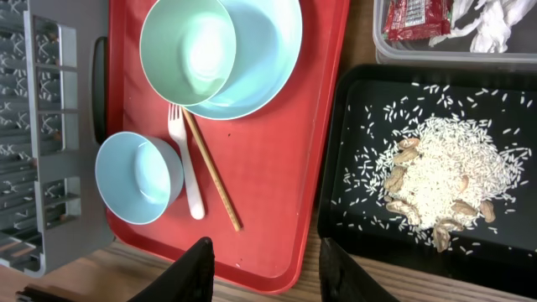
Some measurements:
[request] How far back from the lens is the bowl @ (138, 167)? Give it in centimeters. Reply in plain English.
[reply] The camera is separated from the bowl @ (138, 167) by 38.8 cm.
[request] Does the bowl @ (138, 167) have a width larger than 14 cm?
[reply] No
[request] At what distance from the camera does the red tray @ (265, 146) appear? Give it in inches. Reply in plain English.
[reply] The distance between the lens and the red tray @ (265, 146) is 12.9 in.
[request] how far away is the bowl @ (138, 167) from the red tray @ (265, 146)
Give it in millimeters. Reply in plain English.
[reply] The distance separating the red tray @ (265, 146) and the bowl @ (138, 167) is roughly 193 mm.
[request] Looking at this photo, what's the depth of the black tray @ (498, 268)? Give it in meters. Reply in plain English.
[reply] Along the camera's viewing axis, the black tray @ (498, 268) is 0.268 m out.
